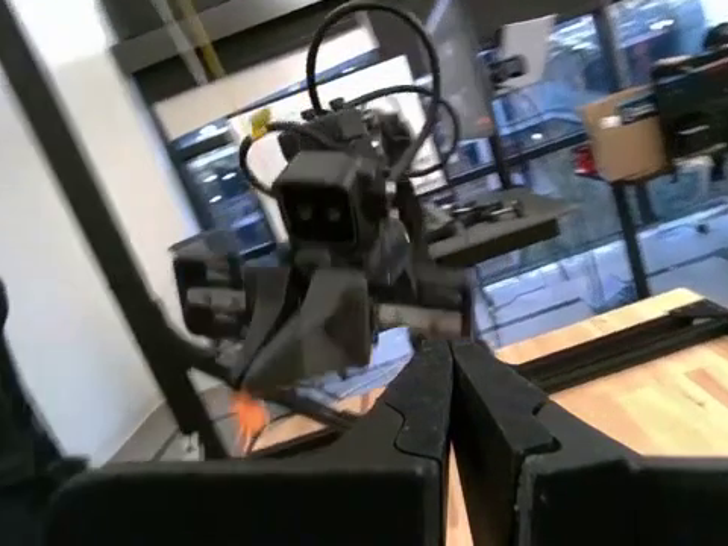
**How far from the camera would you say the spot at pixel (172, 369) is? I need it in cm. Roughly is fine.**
67 cm

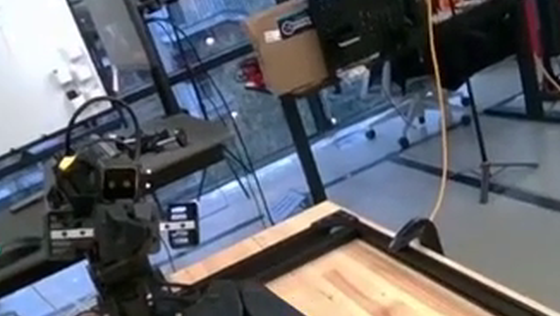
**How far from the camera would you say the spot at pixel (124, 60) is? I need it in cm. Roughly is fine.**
136 cm

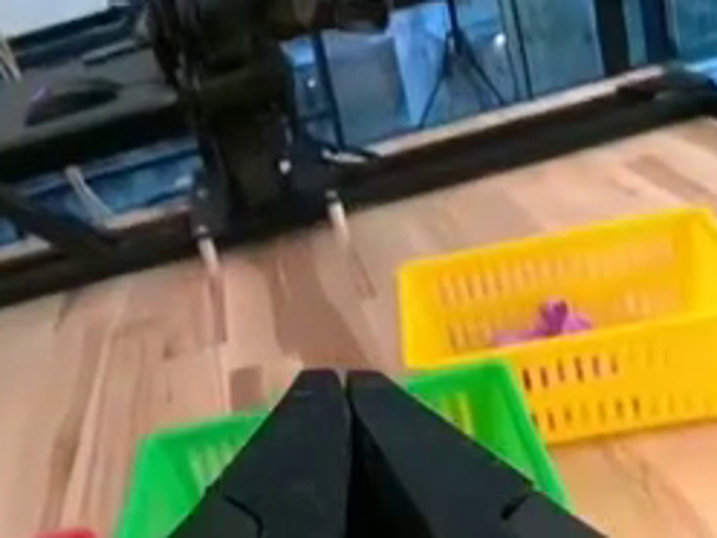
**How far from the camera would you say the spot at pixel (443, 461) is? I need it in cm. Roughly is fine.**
8 cm

